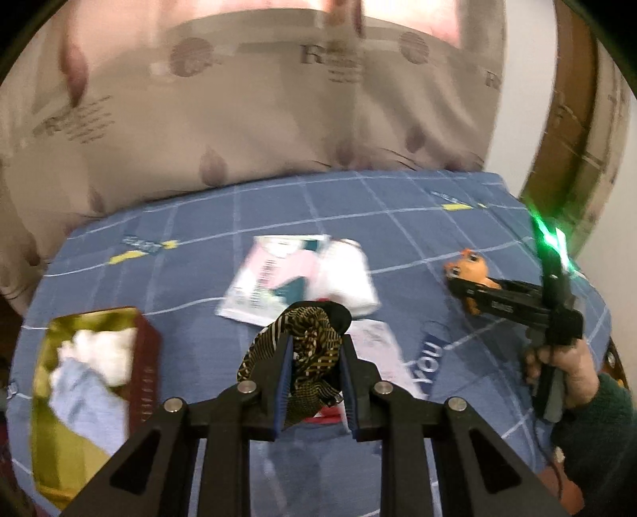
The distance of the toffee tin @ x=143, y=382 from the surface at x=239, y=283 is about 13.8cm.
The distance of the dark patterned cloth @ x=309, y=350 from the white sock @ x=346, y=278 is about 13.8cm.
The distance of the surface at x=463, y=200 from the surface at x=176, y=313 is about 56.3cm.
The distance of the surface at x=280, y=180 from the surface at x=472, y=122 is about 50.6cm.
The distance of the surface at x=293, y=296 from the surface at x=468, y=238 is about 32.4cm.
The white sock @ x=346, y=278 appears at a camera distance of 24.0cm.
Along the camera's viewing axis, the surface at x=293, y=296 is 22.4cm out.
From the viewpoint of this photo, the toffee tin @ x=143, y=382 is 16.2cm away.
